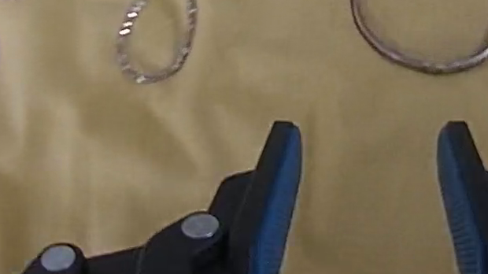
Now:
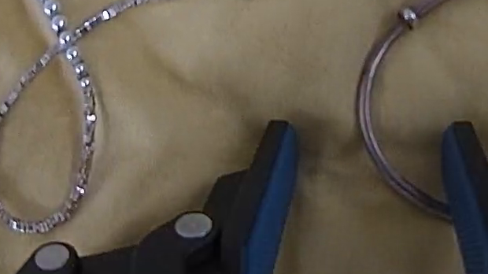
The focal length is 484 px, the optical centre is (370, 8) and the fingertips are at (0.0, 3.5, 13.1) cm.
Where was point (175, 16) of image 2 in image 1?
out of view
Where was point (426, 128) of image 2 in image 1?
[392, 14]
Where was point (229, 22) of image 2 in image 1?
out of view
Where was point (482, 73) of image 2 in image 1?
out of view
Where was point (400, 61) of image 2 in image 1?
out of view
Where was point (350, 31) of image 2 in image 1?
out of view
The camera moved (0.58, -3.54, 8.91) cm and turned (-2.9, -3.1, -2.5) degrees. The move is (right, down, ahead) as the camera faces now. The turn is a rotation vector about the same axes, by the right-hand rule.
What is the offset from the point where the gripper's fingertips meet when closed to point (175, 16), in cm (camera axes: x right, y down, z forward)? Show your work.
Match in image 1: out of view, so can't triangulate
Estimated depth: about 11.1 cm
Right of the camera: about -4.7 cm
Down from the camera: about 0.2 cm
From the fingertips = (right, down, depth) - fingertips = (-4.7, 0.2, 11.1) - (0.0, 3.5, 13.1) = (-4.7, -3.3, -2.0) cm
Between the fingers? no
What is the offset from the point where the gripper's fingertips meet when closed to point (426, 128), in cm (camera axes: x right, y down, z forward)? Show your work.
Match in image 1: (392, 14)
Lens distortion: small
Corrected for the turn = (392, 14) rotated by (2.9, 3.1, 2.5) degrees = (419, -9)
Parallax in y = -9 - 128 = -137 px
Pixels from centre = -9 - 8 = -17 px
Depth = (focal length * move down - pixels from centre * move ahead) / parallax = (484 * (-3.54) - (-17) * 8.91) / (-137) = (-1713.36 - (-151.47)) / (-137) = -1561.89 / (-137) = 11.4 cm
Right of the camera = (x - centre x) * depth / focal length = (426 - 370) * 11.4 / 484 = 1.3 cm
Down from the camera = (y - centre y) * depth / focal length = (128 - 8) * 11.4 / 484 = 2.8 cm
From the fingertips = (right, down, depth) - fingertips = (1.3, 2.8, 11.4) - (0.0, 3.5, 13.1) = (1.3, -0.7, -1.7) cm
Between the fingers? maybe
